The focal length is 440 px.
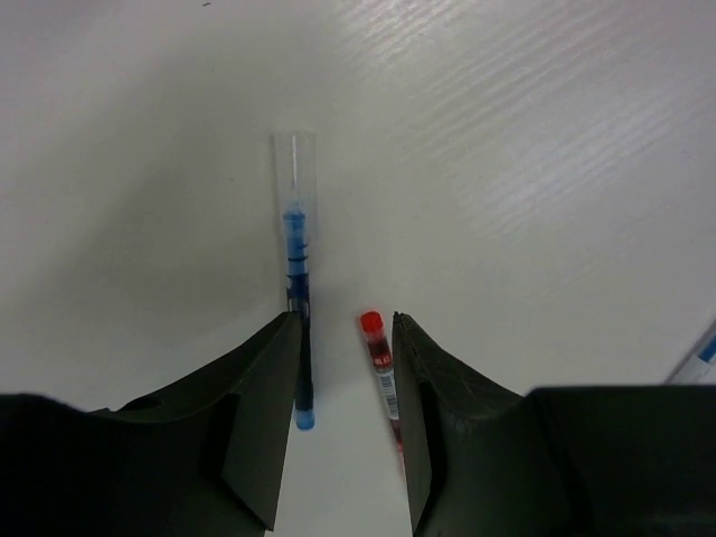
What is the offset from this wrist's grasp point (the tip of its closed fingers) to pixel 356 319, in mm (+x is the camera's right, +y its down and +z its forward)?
(4, 4, 51)

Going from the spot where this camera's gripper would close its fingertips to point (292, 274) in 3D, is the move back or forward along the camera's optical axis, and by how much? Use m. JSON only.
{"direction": "forward", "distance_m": 0.034}

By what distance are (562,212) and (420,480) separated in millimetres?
146

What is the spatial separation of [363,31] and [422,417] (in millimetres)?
132

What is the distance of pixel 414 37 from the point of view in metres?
0.154

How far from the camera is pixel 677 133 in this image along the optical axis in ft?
0.585

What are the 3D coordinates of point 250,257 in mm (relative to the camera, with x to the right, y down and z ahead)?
(-47, -5, 182)

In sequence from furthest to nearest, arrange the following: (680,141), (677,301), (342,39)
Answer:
(677,301)
(680,141)
(342,39)

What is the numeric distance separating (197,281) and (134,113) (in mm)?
68

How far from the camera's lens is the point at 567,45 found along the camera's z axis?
0.524ft

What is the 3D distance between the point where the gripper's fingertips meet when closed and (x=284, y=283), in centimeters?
4.9

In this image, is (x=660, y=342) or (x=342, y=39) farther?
(x=660, y=342)

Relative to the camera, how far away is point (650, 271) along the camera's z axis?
20.5cm

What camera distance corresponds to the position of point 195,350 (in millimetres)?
198

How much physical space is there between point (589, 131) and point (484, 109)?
45mm

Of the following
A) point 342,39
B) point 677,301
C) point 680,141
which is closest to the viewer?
point 342,39

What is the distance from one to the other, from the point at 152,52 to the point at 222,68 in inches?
0.91

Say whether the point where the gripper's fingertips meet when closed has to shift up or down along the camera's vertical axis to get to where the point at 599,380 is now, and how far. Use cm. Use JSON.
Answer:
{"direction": "down", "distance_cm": 4.1}

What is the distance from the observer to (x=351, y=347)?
0.206m

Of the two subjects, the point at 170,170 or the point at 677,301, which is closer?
the point at 170,170

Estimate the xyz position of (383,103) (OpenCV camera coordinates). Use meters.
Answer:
(0.008, -0.061, 0.162)

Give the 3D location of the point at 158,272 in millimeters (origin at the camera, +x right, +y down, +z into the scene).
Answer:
(-84, 1, 181)

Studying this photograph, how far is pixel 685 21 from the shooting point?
0.527ft

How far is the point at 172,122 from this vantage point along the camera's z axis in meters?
0.157

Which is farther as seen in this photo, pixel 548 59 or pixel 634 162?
pixel 634 162

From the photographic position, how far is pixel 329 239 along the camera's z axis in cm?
18.2

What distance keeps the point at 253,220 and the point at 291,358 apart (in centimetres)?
6.6
